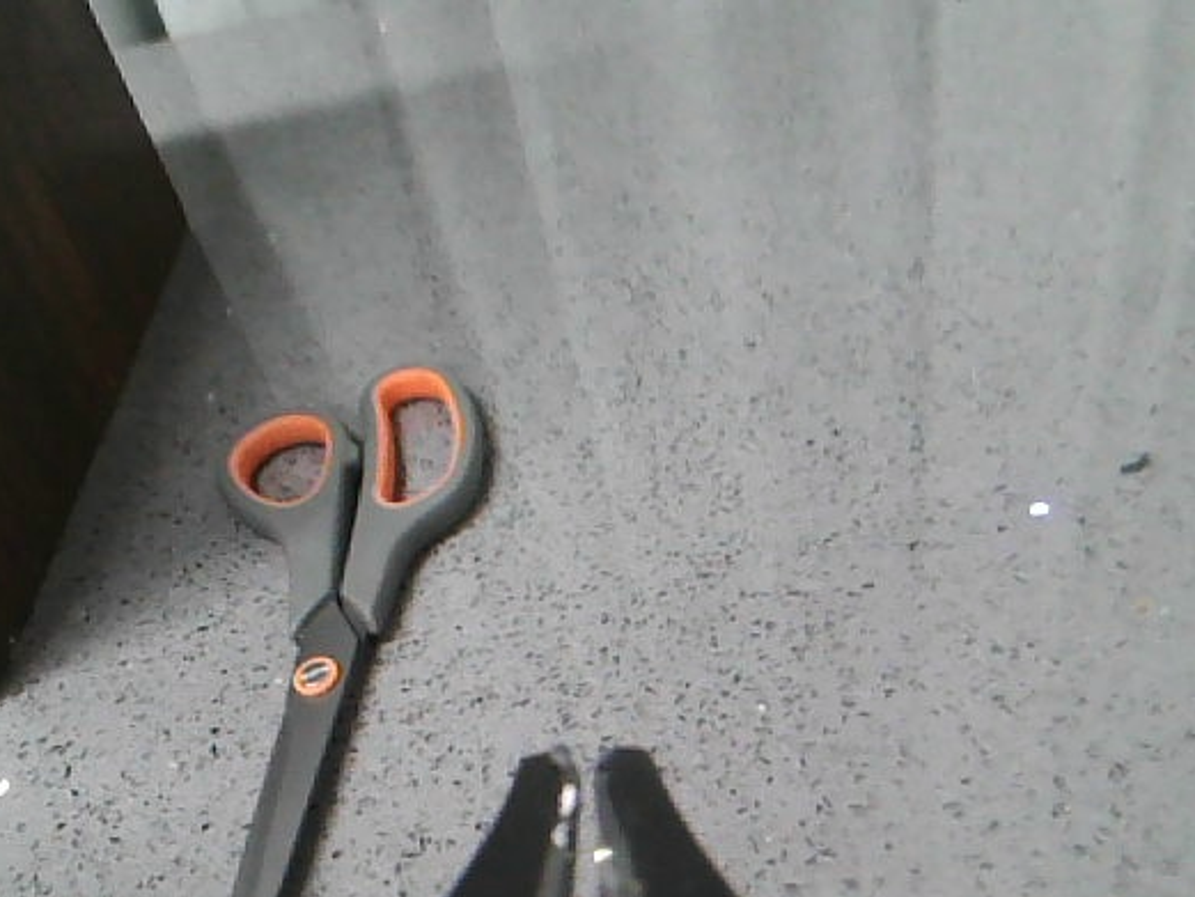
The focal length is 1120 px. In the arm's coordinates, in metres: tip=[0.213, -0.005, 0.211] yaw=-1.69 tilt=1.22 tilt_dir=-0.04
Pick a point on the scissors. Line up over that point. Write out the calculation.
Scissors: pixel (352, 602)
Where the gripper would land: below the image
Error right in the image ≈ -0.075 m
Error up in the image ≈ 0.131 m
Image right, in the arm's axes = (cos(yaw), sin(yaw)) = (cos(-1.69), sin(-1.69)) = (-0.119, -0.993)
Image up, in the arm's axes = (-sin(yaw), cos(yaw)) = (0.993, -0.119)
Move = error right × image right + error up × image up = -0.075 × (-0.119, -0.993) + 0.131 × (0.993, -0.119) = (0.139, 0.059) m
New position = tip + move = (0.213, -0.005) + (0.139, 0.059) = (0.352, 0.054) m
Length of the move = √(0.139² + 0.059²) = 0.151 m
Lined up before moving (within 0.02 m)? 0.151 ≥ 0.02, so no
